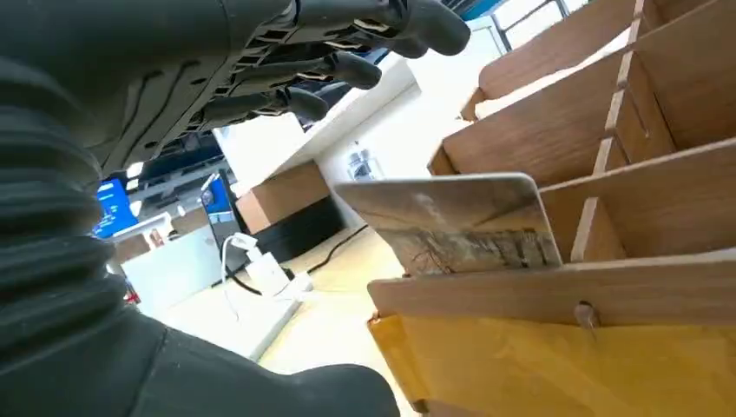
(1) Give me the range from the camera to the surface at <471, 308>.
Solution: Around 11.8 centimetres.
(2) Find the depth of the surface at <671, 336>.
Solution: Depth: 8.0 centimetres.
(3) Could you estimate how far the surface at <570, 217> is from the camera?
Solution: That's 10.7 centimetres.
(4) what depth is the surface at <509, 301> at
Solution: It's roughly 10.6 centimetres from the lens.
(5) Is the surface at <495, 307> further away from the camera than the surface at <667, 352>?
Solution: Yes
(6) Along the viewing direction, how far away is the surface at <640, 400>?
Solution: It's roughly 9.1 centimetres from the lens.
